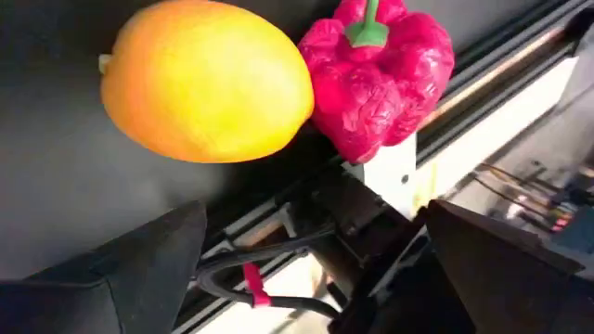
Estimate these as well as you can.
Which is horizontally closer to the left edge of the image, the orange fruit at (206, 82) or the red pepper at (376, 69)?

the orange fruit

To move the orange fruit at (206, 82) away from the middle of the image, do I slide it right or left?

left

